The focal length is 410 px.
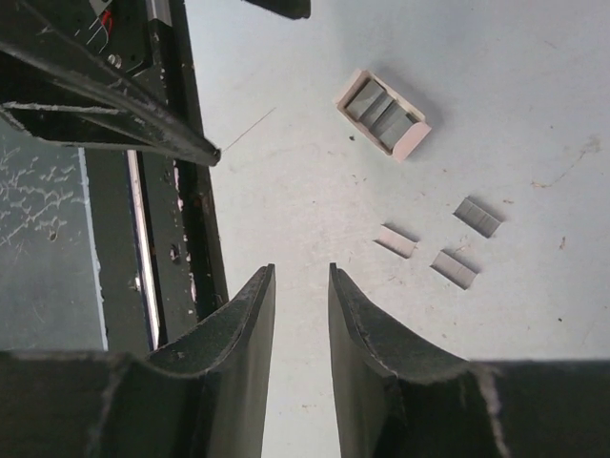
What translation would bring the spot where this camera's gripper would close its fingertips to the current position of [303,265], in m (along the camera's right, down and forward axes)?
(0.001, 0.011, 0.161)

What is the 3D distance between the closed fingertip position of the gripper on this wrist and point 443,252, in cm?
14.5

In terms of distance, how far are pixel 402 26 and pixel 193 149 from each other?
0.192 m

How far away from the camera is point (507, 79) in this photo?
24.7 centimetres

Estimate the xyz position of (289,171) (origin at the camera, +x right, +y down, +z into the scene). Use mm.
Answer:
(-12, -44, 316)

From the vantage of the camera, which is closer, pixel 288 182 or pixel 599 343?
pixel 599 343

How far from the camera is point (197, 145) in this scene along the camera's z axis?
6.15 inches

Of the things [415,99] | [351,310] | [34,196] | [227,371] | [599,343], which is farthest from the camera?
[34,196]

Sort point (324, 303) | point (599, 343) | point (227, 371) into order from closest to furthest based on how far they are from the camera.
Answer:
point (227, 371), point (599, 343), point (324, 303)

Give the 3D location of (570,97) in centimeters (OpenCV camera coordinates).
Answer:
(15.1, -7.5, 23.2)

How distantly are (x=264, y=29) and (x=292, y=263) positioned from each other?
18.8cm

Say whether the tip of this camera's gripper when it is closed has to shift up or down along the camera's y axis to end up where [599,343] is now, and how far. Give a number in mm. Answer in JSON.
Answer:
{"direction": "down", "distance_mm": 47}

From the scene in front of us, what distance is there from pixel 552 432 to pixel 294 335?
0.962ft

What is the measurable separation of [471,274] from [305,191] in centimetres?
13.0

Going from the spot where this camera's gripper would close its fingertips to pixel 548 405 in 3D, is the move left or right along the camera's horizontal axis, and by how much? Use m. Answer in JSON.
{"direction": "right", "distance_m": 0.020}

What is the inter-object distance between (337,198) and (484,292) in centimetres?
11.5

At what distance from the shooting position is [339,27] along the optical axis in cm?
29.7

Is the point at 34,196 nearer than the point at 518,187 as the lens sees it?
No

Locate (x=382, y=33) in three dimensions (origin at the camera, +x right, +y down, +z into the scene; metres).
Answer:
(0.053, -0.134, 0.282)

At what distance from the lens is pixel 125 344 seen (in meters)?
0.393

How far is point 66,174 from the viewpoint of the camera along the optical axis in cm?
43.6

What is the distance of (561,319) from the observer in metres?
0.234

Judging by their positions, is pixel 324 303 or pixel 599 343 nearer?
pixel 599 343

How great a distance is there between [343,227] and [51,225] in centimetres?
34.1

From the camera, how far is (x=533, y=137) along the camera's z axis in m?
0.241

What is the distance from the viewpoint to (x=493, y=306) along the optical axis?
251 millimetres

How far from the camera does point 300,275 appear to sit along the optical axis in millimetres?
311
